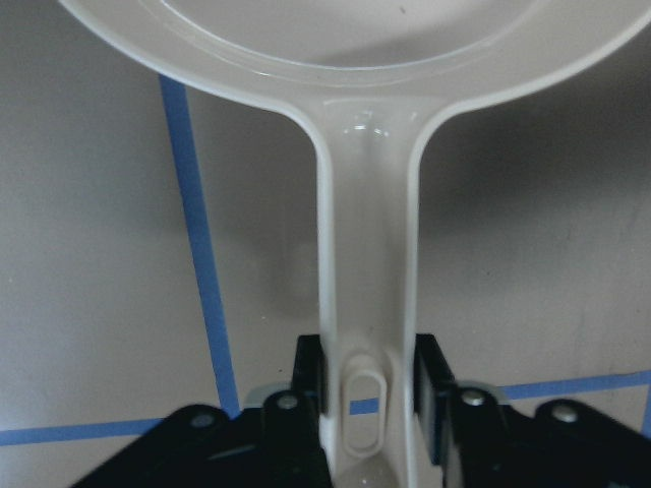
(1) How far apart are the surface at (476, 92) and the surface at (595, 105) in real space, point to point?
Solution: They're about 95 mm apart.
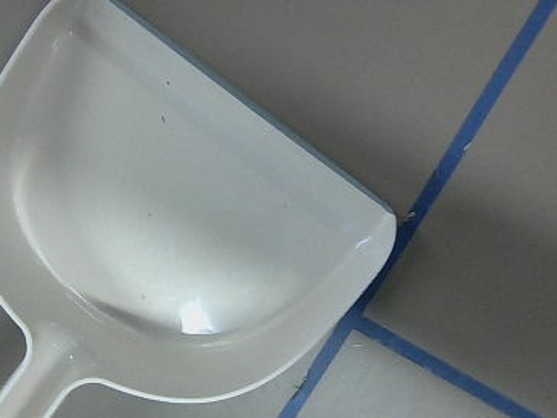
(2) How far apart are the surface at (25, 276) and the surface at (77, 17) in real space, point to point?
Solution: They're about 151 mm apart.
